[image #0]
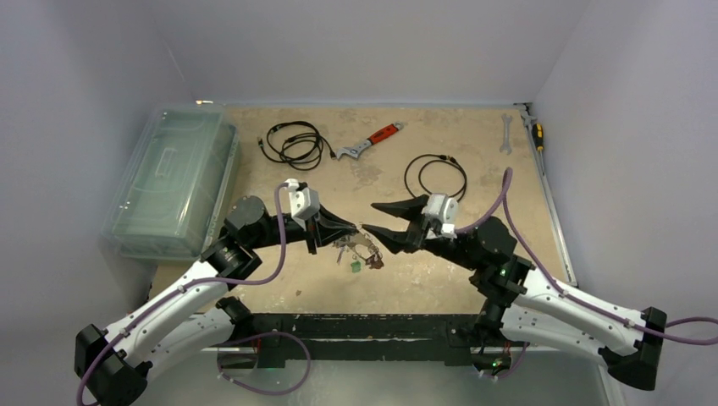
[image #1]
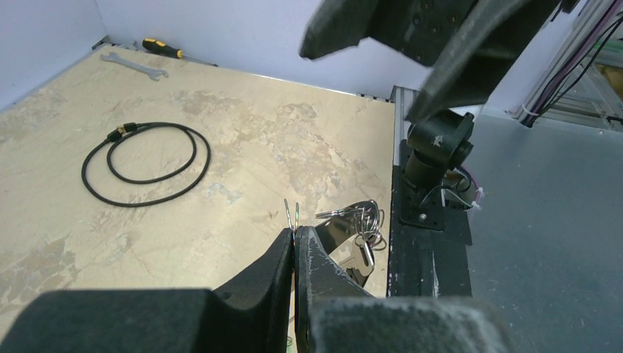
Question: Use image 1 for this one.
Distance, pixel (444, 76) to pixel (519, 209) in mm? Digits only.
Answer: 534

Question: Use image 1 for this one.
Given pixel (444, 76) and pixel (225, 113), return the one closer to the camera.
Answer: pixel (444, 76)

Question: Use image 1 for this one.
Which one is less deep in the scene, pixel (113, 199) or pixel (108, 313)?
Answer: pixel (108, 313)

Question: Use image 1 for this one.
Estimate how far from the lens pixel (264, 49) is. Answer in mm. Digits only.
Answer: 744

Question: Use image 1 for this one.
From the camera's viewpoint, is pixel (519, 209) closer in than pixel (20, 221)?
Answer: no

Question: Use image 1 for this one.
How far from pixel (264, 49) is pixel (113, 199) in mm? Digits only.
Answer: 474

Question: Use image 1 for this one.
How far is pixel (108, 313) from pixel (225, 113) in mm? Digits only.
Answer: 633

